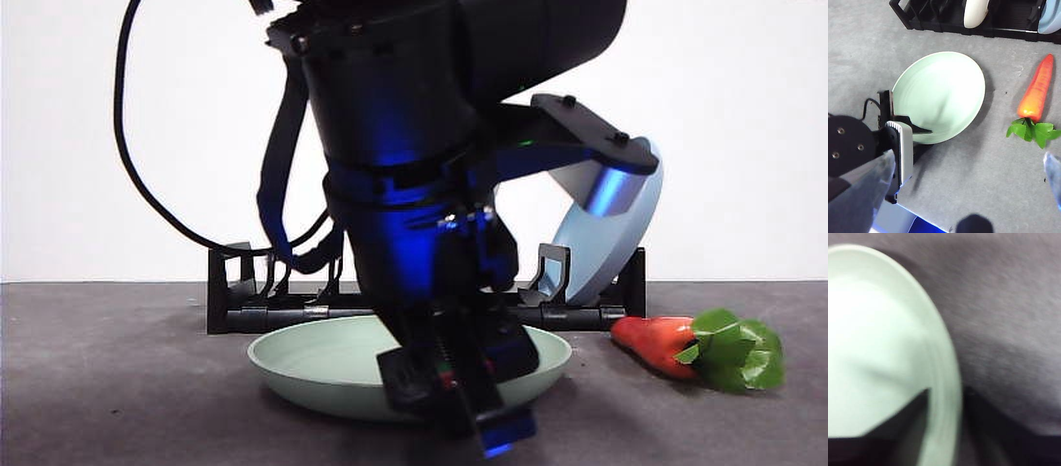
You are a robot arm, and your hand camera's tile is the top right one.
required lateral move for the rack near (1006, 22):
right
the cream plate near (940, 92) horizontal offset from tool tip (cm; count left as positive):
6.2
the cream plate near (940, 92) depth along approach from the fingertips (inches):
12.8
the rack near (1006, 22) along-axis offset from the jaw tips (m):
0.389
